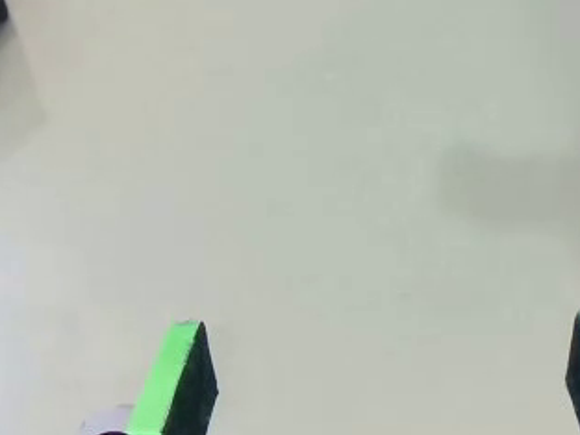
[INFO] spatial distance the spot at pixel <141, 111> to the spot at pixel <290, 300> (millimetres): 148
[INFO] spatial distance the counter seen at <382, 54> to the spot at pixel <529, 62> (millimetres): 78
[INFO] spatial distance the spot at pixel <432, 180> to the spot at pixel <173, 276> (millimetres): 179
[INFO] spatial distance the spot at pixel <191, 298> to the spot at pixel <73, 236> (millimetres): 101
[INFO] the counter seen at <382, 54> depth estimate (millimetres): 348
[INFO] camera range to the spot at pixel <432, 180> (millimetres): 351
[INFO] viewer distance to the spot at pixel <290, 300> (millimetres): 399
